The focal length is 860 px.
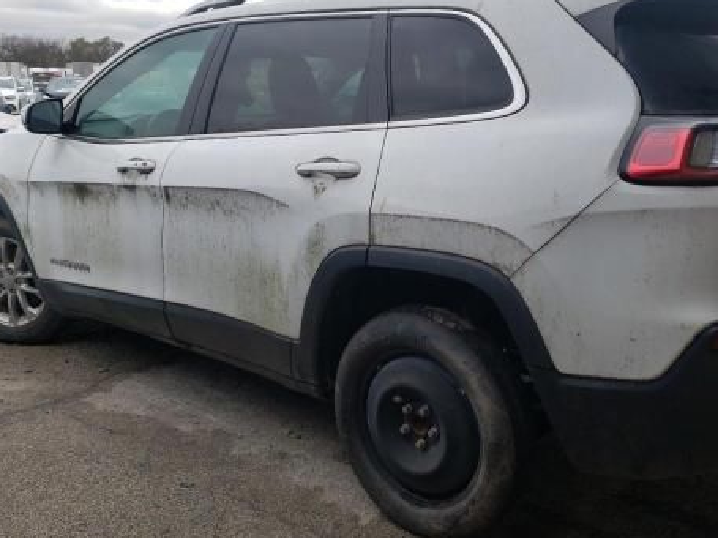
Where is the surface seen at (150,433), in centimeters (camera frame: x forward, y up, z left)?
(377, -71, 90)

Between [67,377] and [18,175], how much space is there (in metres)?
1.07

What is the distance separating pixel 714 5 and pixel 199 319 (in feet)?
7.45

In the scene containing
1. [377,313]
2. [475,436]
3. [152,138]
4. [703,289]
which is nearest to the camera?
[703,289]

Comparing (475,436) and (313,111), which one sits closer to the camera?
(475,436)

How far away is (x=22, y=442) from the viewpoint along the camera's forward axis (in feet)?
12.1

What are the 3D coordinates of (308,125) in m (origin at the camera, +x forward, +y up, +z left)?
(3.16, 0.52, 0.18)

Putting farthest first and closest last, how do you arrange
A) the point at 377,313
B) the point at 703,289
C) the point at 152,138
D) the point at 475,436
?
the point at 152,138 > the point at 377,313 > the point at 475,436 > the point at 703,289

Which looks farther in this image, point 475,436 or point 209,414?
point 209,414

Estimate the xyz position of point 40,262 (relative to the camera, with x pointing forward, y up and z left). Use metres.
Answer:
(4.52, 0.03, 1.63)

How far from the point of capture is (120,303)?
404cm

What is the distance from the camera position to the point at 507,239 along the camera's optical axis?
2412 millimetres

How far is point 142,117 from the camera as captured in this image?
3986 millimetres

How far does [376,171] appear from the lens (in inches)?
110

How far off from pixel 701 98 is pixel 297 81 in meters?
1.54

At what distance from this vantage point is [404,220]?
8.79 ft

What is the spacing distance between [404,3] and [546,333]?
1308 millimetres

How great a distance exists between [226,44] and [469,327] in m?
1.74

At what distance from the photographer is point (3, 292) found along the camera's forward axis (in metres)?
4.94

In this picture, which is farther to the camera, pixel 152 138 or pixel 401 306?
pixel 152 138

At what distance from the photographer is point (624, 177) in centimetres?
222

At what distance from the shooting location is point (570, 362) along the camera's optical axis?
234 cm

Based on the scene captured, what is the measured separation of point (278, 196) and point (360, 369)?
70 centimetres
